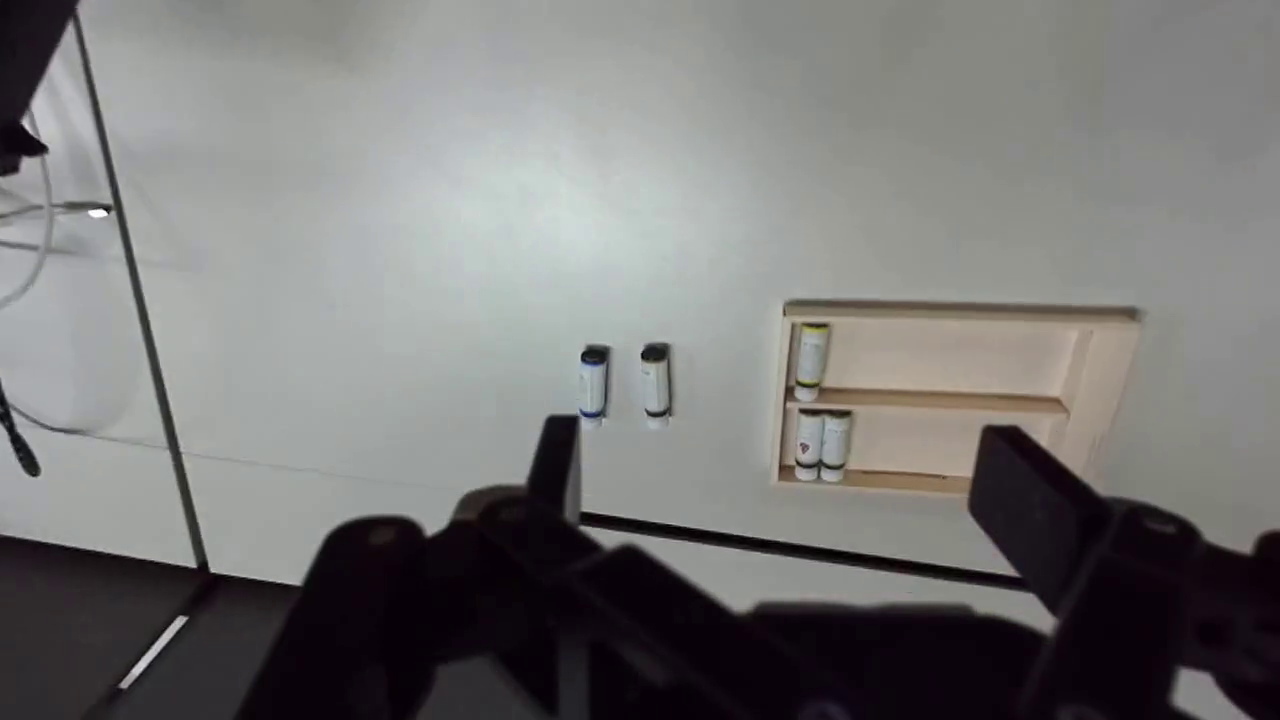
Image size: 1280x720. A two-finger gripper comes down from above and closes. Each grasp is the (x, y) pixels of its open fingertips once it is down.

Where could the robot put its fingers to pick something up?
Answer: [[633, 381], [679, 382]]

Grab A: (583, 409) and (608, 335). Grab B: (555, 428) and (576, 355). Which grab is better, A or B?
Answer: A

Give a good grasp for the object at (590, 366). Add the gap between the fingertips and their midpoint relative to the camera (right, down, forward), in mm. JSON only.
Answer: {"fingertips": [[572, 379], [617, 383]], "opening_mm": 43, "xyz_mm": [-47, 17, 698]}

